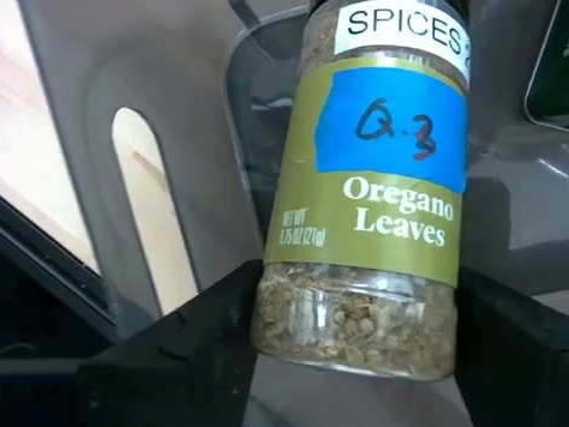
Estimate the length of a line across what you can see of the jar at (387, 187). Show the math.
True span ≈ 4.2 cm
Opposite edges: (279, 180), (461, 192)
Apparent span = √((461 - 279)² + (192 - 180)²) = 182 px
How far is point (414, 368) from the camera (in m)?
0.074
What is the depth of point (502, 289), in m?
0.083
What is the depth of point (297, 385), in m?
0.167
